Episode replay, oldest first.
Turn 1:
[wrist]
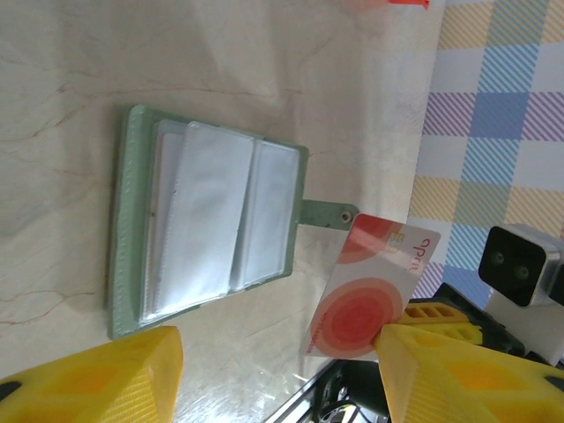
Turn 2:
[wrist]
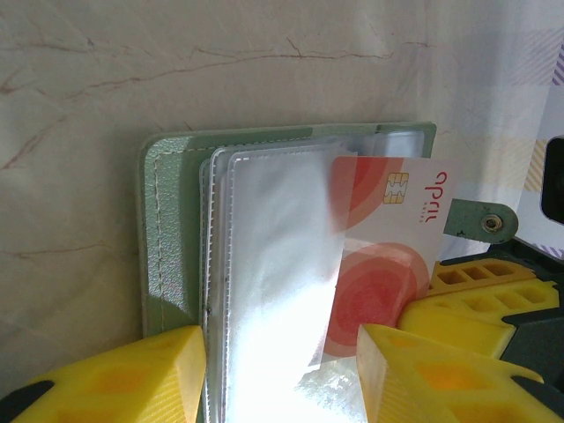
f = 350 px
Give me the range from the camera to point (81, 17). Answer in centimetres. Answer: 6.2
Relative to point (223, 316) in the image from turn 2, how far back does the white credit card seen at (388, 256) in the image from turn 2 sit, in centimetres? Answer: 3.9
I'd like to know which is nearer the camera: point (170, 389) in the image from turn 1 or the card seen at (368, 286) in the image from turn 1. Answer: point (170, 389) in the image from turn 1
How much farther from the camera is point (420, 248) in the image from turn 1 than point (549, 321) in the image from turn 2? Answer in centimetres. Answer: 5.4
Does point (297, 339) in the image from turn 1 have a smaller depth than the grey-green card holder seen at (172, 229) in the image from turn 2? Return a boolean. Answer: False
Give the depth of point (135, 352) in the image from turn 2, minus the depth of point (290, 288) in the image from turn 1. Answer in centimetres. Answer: -23.1
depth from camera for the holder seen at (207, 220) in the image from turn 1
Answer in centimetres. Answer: 17.9
